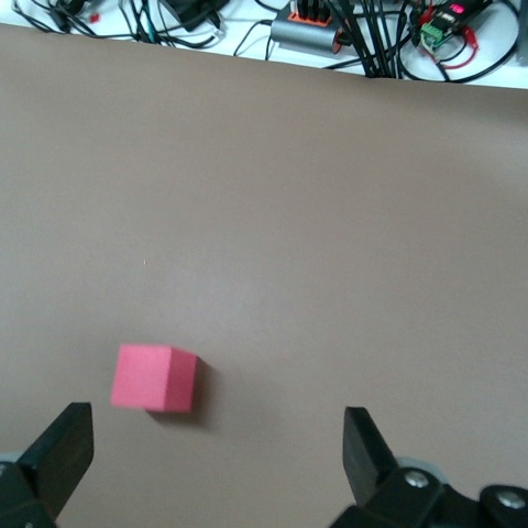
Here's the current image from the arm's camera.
Is the pink cube at <155, 374> within 40mm of the gripper's line of approach?

No

How far must the jaws travel forward to reach the level of the pink cube at <155, 374>?

About 238mm.

